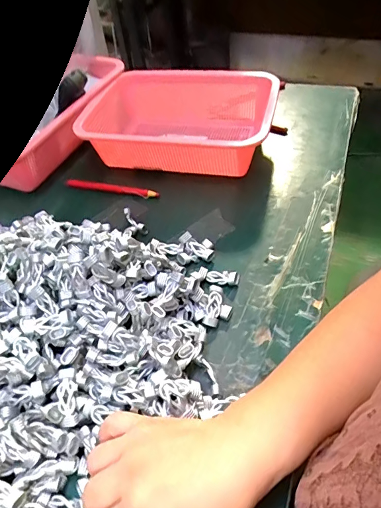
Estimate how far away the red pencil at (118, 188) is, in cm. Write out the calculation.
Opposite edges: (65, 182), (159, 195)
Physical span parallel to the image plane ≈ 13.1 cm
Span in the image = √((159 − 65)² + (195 − 182)²) = 95 px
Focal length ≈ 390 px
Distance from the camera = focal length × physical span ÷ span in the image = 390 × 13.1 ÷ 95 = 53.8 cm
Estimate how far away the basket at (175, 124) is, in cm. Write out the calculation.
Opposite edges: (74, 122), (269, 132)
Physical span parallel to the image plane ≈ 28.7 cm
Span in the image = √((269 − 74)² + (132 − 122)²) = 195 px
Distance from the camera = focal length × physical span ÷ span in the image = 390 × 28.7 ÷ 195 = 57.4 cm
